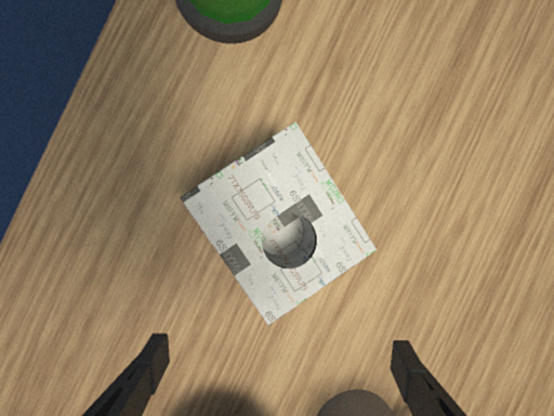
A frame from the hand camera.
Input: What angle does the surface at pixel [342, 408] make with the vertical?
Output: 0°
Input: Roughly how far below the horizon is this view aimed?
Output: 83°
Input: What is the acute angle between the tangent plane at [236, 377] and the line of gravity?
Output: 90°
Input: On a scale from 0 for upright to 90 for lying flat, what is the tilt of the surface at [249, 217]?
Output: 90°
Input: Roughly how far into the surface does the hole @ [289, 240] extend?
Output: 2 in
